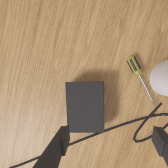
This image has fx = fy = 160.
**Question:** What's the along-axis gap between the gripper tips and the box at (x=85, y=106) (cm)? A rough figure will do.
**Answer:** About 14 centimetres along the axis.

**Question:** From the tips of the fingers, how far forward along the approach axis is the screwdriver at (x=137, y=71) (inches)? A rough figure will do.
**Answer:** 7 inches.

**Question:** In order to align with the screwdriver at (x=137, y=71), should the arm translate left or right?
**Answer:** Pretty sure it's right.

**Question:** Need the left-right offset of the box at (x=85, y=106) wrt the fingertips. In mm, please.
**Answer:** My estimate is 37 millimetres left.

